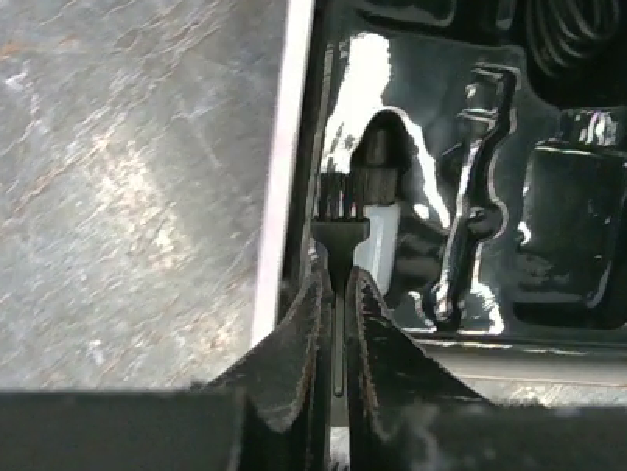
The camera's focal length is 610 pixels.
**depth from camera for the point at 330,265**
14.7 centimetres

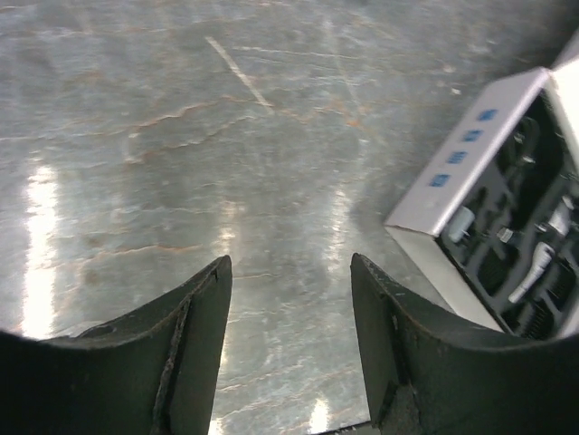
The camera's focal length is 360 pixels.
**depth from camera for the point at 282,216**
29.3 centimetres

